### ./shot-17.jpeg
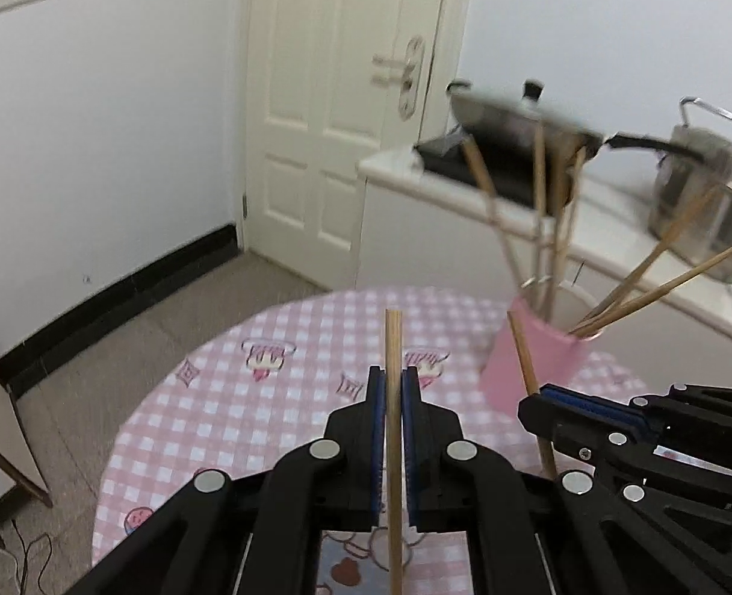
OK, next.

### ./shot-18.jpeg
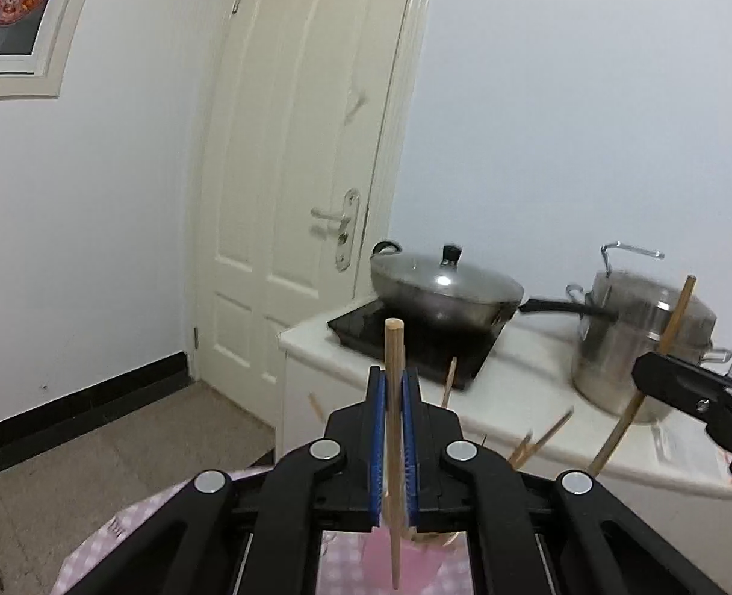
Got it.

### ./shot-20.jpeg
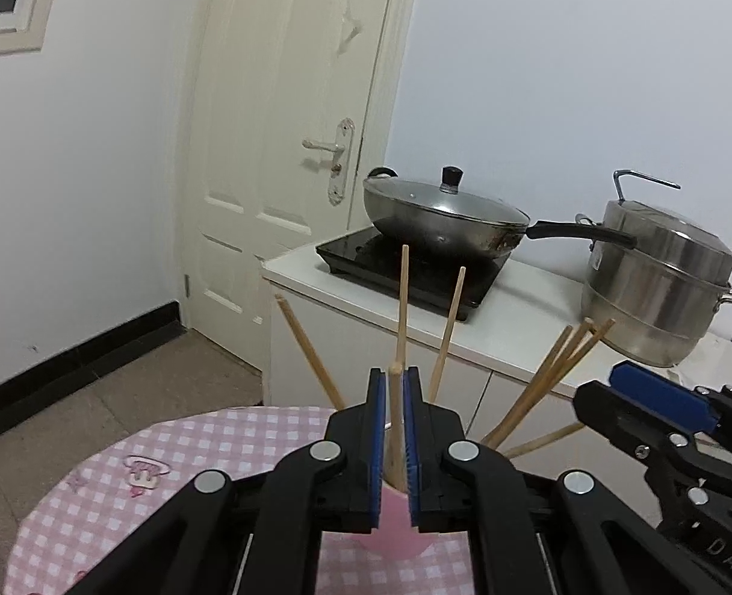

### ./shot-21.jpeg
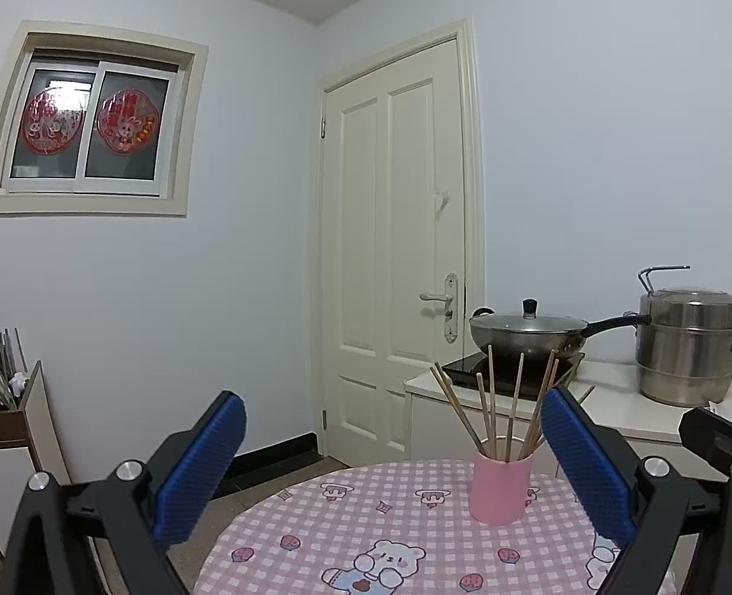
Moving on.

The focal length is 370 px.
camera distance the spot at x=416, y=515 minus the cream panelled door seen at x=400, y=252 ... -41.5 inches
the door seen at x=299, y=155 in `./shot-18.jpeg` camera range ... 45.6 inches
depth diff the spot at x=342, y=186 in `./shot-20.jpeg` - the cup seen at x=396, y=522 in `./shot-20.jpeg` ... 31.6 inches
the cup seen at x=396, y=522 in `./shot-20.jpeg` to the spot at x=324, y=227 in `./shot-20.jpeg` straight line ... 38.5 inches
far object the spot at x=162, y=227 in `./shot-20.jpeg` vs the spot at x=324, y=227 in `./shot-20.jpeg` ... the spot at x=162, y=227 in `./shot-20.jpeg`
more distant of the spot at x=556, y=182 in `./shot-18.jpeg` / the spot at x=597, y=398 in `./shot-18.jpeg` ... the spot at x=556, y=182 in `./shot-18.jpeg`
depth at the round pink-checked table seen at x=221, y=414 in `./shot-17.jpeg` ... 11.4 inches
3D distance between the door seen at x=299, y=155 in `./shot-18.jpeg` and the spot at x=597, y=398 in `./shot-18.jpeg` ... 43.1 inches
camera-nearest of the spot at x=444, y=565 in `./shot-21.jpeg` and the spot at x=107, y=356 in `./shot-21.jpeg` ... the spot at x=444, y=565 in `./shot-21.jpeg`
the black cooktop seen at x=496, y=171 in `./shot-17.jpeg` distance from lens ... 21.7 inches
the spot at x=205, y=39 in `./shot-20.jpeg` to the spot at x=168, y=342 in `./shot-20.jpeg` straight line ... 52.6 inches
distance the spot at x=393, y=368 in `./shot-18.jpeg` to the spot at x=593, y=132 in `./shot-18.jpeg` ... 36.1 inches
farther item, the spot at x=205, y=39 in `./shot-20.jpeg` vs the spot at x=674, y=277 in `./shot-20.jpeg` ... the spot at x=205, y=39 in `./shot-20.jpeg`
